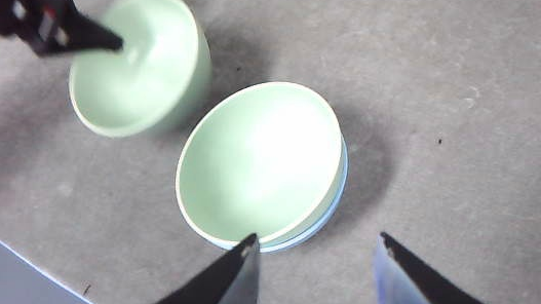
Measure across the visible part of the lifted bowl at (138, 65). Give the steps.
Actual span ≈ 12.8 cm
Edges: (69, 77), (207, 47)
Apparent span = √((207 - 69)² + (77 - 47)²) = 141 px
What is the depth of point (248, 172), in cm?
40.3
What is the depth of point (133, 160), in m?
0.452
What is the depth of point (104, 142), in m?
0.468
